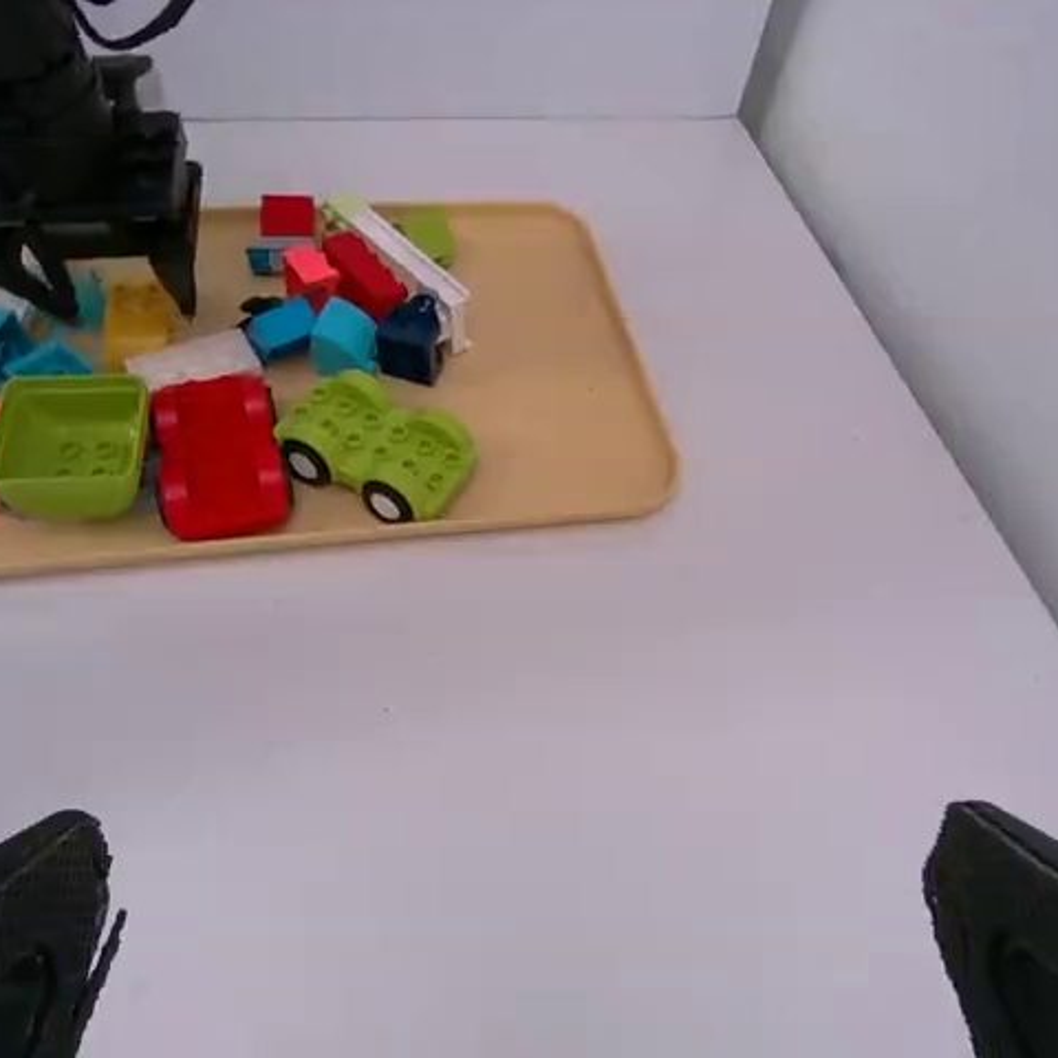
<question>Which way, left or right, should the view swing so the shot moves off the green car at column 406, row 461 and onto the yellow plastic block at column 142, row 314?</question>
<answer>left</answer>
<question>If the yellow plastic block at column 142, row 314 tows the green car behind it, which way is the pair heading in the image, left or right?</question>
<answer>left</answer>
